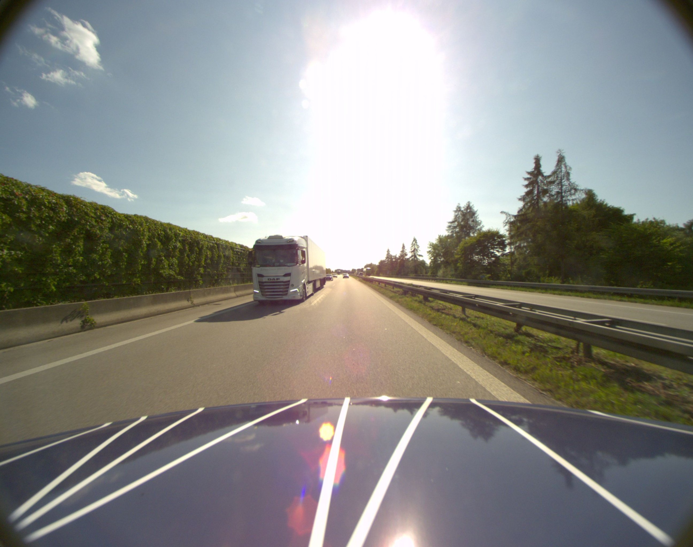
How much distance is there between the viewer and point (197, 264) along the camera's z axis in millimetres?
15832

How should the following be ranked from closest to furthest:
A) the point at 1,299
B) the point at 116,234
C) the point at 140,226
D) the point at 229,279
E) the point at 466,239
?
the point at 1,299 < the point at 116,234 < the point at 140,226 < the point at 229,279 < the point at 466,239

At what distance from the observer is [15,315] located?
24.1 ft

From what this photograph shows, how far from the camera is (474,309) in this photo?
7.67 m

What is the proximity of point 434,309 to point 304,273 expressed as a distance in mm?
7281

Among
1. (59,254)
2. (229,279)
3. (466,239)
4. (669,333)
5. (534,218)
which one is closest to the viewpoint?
(669,333)

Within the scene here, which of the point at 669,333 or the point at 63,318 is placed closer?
the point at 63,318

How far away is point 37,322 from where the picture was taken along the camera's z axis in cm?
642

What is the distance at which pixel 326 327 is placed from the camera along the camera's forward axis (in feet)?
24.5

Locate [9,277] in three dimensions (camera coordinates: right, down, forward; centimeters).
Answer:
(-994, 2, 715)

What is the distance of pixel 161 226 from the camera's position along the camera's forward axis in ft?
42.1

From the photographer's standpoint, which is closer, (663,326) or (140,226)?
(663,326)

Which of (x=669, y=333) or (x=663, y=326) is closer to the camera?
(x=669, y=333)

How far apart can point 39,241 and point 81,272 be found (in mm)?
1619

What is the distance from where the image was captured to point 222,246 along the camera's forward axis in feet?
64.5

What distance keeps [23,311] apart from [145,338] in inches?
173

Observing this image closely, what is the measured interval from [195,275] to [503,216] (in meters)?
33.5

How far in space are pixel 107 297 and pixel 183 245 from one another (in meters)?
5.14

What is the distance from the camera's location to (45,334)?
6539mm

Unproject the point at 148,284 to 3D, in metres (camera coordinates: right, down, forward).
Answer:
(-9.86, 0.41, 12.03)

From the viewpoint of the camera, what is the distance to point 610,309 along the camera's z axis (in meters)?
13.3

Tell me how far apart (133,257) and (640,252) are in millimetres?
30270

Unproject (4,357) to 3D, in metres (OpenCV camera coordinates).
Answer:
(-7.96, 1.87, 5.64)
